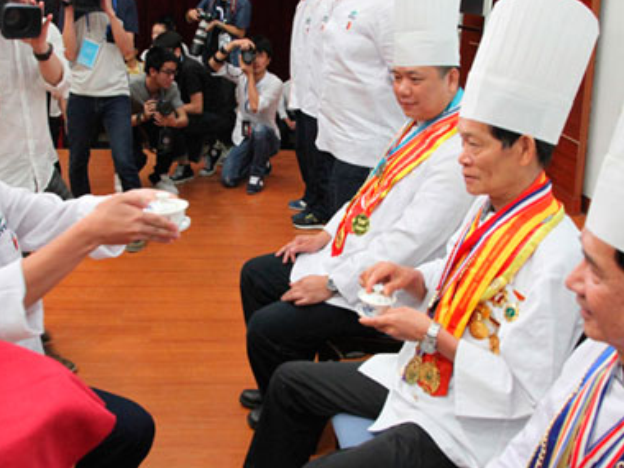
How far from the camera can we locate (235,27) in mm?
6768

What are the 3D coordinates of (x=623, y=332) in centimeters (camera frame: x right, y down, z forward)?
(44, 14, 110)

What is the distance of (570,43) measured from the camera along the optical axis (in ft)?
5.41

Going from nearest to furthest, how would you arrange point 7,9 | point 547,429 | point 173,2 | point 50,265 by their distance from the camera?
point 547,429 → point 50,265 → point 7,9 → point 173,2

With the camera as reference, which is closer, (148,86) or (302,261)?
(302,261)

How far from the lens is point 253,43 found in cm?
562

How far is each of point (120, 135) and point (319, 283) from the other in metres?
2.52

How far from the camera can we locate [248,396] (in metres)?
2.77

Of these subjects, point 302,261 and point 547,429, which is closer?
point 547,429

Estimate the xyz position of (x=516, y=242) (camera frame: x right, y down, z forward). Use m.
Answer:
(0.43, 0.02, 1.61)

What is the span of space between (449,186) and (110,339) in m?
1.75

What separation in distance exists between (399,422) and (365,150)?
2330 millimetres

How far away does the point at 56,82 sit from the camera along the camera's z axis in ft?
10.5

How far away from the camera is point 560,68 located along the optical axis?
5.46 feet

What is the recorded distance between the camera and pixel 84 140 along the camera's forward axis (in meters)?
4.43

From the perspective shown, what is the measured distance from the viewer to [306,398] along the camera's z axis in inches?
75.9

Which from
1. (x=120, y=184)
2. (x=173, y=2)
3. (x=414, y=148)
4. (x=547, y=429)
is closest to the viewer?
(x=547, y=429)

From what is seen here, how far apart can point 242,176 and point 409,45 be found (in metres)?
3.52

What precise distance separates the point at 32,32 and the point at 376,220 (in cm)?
154

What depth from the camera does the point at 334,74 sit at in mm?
3991

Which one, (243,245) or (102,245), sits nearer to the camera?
(102,245)

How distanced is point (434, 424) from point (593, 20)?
93 cm

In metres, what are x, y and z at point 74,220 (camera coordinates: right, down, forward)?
(-0.63, -0.04, 2.07)
